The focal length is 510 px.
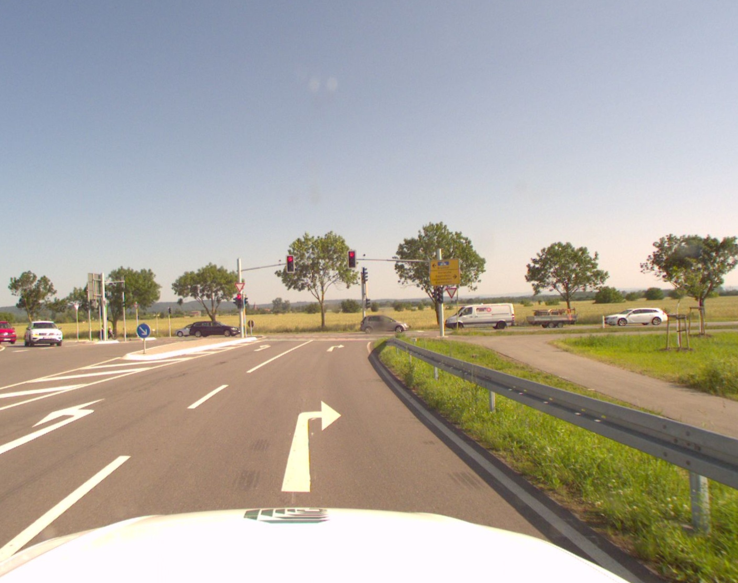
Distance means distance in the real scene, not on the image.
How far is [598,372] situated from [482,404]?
562 inches

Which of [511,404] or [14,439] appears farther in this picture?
[511,404]

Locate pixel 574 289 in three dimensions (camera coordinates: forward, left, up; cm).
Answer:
(6383, -2273, 9)

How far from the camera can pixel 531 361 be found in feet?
77.6

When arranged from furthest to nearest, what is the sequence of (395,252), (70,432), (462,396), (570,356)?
(395,252), (570,356), (462,396), (70,432)

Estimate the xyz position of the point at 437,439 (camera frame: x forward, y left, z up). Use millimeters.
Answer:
(6449, -786, -1798)

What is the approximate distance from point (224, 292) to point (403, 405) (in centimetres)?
5703

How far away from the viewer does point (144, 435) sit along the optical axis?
6106 mm

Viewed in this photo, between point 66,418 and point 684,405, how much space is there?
15.4 m

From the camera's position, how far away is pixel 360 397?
9.74 m

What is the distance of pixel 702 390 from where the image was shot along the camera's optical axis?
17641 mm

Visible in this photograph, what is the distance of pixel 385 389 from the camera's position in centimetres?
1102

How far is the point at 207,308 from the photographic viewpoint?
211 feet

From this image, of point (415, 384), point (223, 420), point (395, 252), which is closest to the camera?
point (223, 420)

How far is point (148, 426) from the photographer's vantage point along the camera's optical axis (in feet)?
21.8

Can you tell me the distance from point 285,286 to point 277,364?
4941 cm

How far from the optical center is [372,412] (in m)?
8.19

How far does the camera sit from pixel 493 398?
312 inches

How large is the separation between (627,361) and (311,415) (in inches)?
755

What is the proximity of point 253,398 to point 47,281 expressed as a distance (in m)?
73.7

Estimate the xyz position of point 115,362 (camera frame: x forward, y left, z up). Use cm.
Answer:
(1766, 952, -258)

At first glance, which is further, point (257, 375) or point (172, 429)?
point (257, 375)

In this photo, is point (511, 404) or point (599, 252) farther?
point (599, 252)
